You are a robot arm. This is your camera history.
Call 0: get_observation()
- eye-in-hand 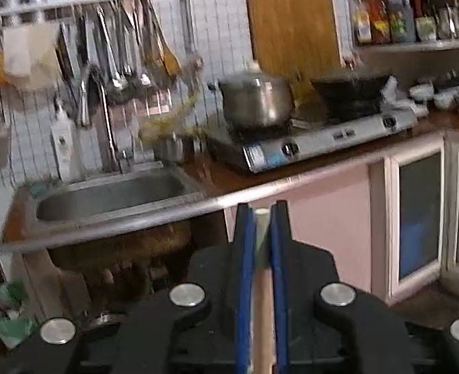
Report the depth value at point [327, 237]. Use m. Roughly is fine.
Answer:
About 1.4 m.
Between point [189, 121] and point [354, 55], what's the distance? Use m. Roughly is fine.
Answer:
About 0.9 m.
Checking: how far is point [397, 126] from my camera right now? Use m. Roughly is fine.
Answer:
About 1.4 m.
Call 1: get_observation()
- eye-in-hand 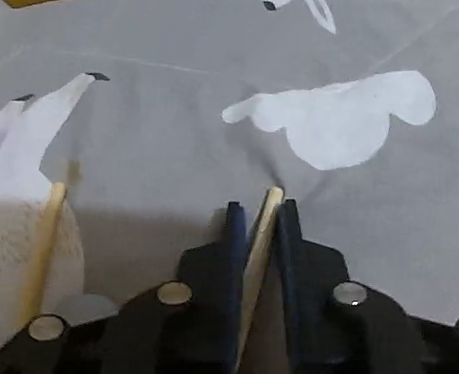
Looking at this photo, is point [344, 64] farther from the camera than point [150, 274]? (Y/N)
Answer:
Y.
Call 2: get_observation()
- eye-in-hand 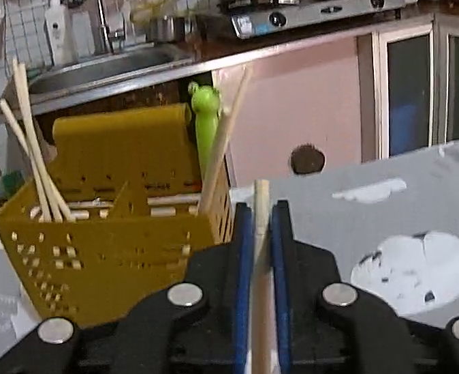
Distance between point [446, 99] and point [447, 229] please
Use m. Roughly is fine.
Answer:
About 1.3 m.
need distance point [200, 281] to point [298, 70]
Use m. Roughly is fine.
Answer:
About 1.3 m.
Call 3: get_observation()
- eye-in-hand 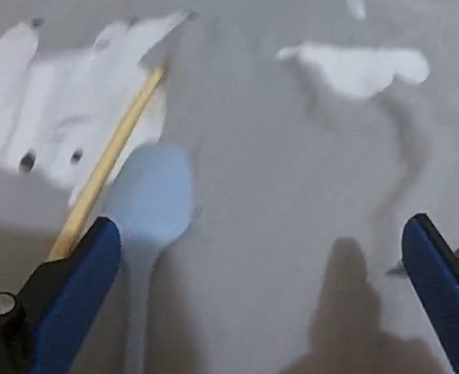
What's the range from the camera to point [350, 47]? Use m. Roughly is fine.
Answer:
About 0.2 m.
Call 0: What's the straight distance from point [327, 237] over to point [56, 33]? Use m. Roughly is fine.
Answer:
About 1.2 m.
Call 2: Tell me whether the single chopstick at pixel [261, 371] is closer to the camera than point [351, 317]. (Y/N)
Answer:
N.
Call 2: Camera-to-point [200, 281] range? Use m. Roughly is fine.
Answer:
About 0.1 m.
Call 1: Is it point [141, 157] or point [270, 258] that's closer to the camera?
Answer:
Point [270, 258].
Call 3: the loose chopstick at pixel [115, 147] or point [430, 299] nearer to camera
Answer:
Point [430, 299].
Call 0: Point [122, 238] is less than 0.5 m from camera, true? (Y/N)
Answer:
N.
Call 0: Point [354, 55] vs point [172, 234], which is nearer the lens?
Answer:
Point [172, 234].
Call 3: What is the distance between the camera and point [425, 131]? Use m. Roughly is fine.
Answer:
About 0.2 m.
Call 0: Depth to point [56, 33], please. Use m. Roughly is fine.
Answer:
About 1.3 m.
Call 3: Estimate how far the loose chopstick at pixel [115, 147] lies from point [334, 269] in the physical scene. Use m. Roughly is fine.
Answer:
About 0.1 m.
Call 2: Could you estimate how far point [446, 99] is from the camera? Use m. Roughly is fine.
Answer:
About 1.5 m.
